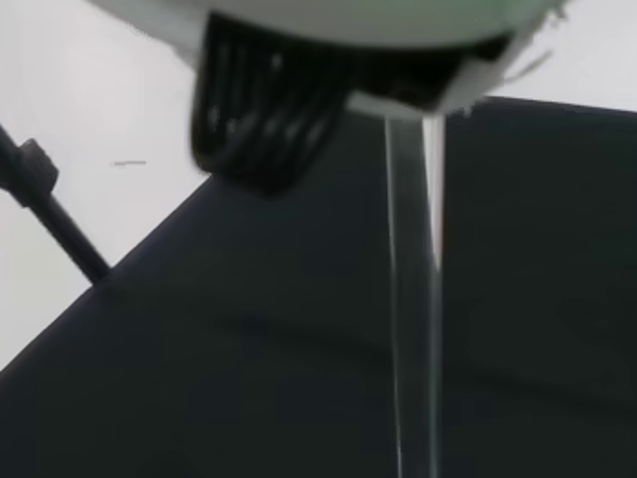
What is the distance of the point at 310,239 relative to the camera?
0.761 m

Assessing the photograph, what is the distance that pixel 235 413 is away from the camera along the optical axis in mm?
617

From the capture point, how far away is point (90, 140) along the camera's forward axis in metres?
2.363

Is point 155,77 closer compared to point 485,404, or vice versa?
point 485,404

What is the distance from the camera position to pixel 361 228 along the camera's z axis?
0.766m

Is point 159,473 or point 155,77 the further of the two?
point 155,77

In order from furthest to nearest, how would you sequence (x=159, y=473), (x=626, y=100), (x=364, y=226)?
1. (x=626, y=100)
2. (x=364, y=226)
3. (x=159, y=473)

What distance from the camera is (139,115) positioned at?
95.32 inches

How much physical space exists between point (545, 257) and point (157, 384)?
0.852 feet

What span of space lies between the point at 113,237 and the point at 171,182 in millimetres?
192

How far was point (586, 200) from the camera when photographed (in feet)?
2.526

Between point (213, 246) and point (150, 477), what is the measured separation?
0.220 metres

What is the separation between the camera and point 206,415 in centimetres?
61.9

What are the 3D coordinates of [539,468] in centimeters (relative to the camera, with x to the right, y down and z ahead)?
(11.1, 11.6, 56.6)

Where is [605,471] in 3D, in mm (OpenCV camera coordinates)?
(142, 116, 561)

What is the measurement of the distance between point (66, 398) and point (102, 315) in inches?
3.13

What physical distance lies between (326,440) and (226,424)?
0.191ft

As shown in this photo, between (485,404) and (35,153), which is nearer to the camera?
(485,404)

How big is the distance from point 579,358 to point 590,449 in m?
0.073

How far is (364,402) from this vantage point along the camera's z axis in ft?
2.026

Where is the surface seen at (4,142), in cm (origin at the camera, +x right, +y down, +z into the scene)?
(-20.3, -6.3, 71.0)

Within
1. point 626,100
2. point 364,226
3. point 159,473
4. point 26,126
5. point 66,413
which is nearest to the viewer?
point 159,473

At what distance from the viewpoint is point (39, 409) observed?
0.633 m
